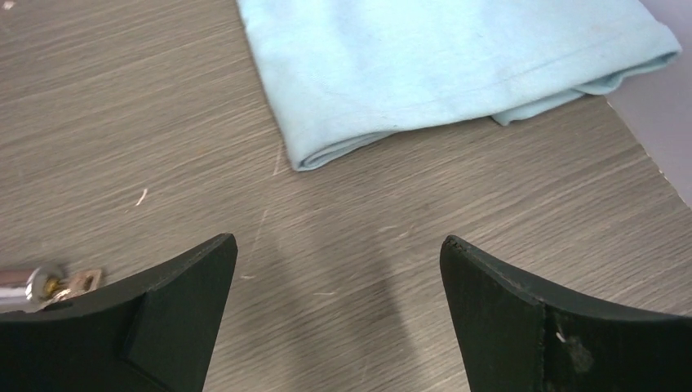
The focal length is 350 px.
Should the hand be moved left or right to match up with the cylinder at 27,283?
left
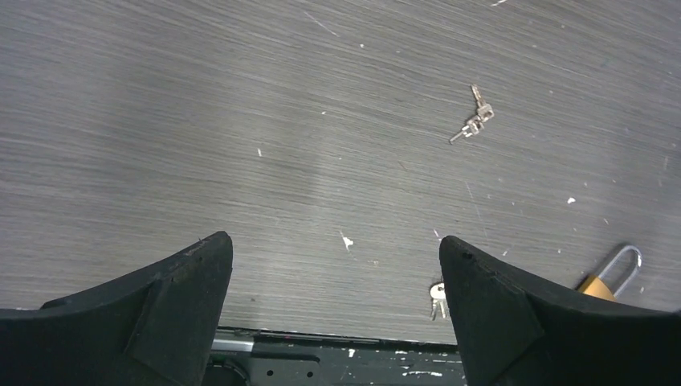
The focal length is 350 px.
Should the hand be moved left or right to match up with the silver key at 436,297?
right
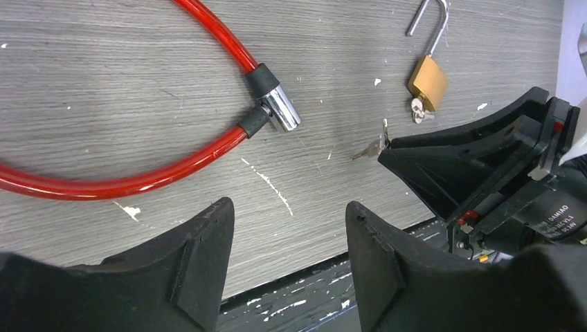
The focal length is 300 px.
Should the hand be moved left or right to match up with the brass padlock at 428,82?
right
